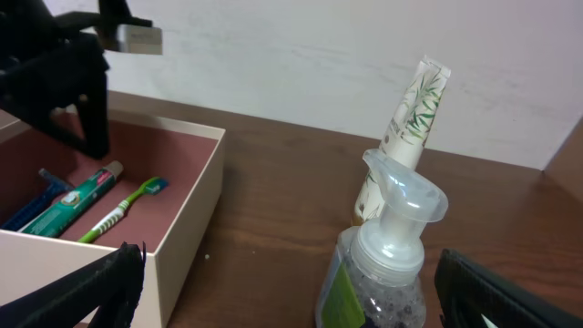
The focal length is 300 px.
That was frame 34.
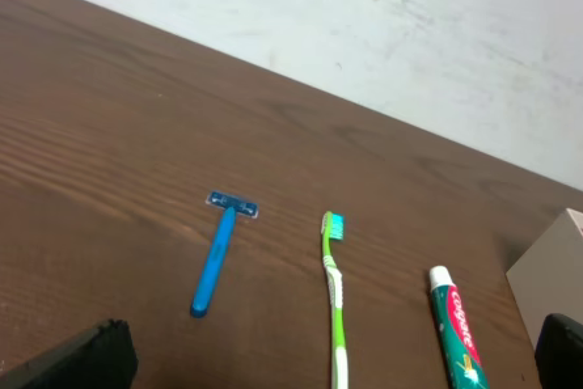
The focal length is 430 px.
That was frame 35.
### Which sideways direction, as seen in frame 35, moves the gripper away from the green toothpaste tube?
Left.

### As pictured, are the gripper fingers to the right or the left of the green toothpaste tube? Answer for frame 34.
Right.

